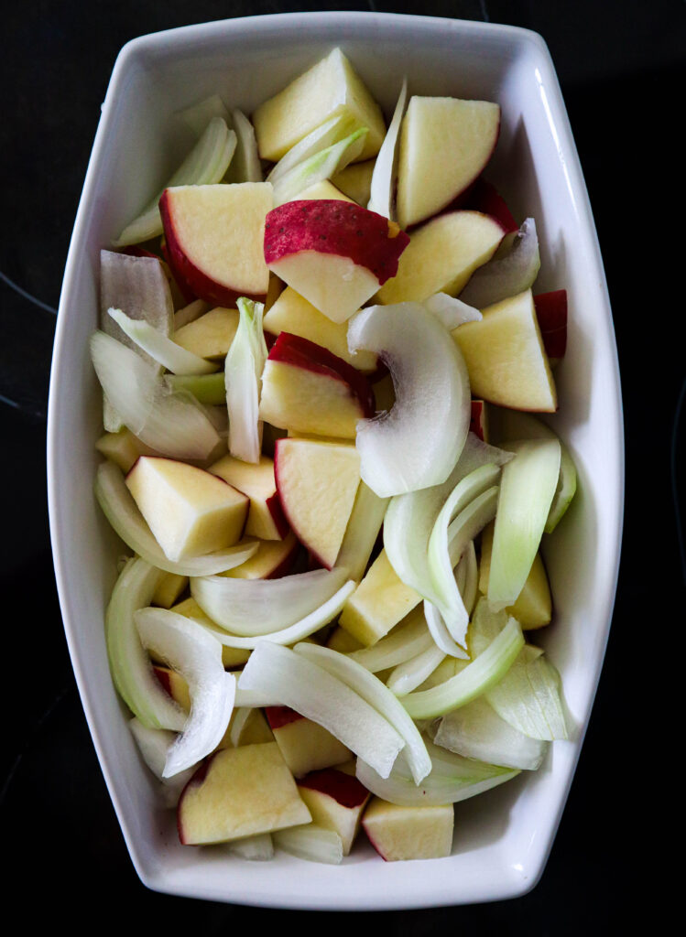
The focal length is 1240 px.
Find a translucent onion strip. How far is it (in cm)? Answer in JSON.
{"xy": [199, 681], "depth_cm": 43.7}
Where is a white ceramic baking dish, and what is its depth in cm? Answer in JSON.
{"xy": [580, 420], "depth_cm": 43.3}
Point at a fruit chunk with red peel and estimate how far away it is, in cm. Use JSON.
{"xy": [332, 252], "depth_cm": 40.5}
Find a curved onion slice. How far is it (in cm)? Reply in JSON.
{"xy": [418, 400], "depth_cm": 42.3}
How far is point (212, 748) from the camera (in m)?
0.428
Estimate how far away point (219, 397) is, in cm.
44.3
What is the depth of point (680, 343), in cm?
52.8
